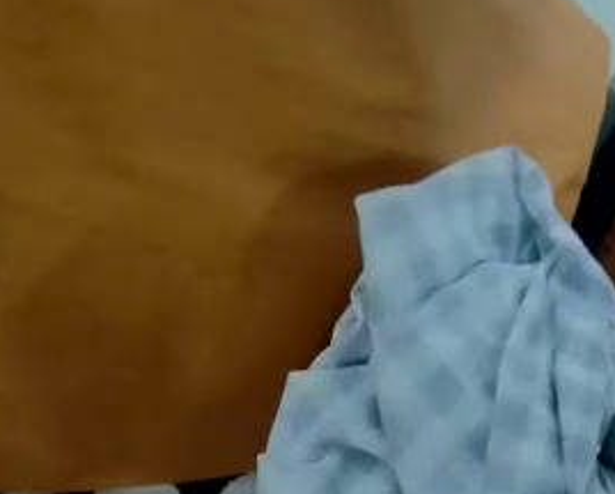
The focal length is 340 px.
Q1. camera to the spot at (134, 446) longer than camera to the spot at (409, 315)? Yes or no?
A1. Yes.

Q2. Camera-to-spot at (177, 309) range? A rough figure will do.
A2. Relative to the camera, the spot at (177, 309) sits at a depth of 14 centimeters.

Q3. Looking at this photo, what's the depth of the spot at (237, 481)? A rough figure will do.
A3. Measured from the camera, the spot at (237, 481) is 15 centimeters away.

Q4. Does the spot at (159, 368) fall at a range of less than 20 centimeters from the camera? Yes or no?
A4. Yes.

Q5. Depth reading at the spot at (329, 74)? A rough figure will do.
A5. Seen from the camera, the spot at (329, 74) lies at a depth of 15 centimeters.

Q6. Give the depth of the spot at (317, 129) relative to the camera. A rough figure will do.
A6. The distance from the camera to the spot at (317, 129) comes out to 15 centimeters.

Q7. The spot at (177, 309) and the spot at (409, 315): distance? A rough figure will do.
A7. Between the spot at (177, 309) and the spot at (409, 315), the distance is 9 centimeters.

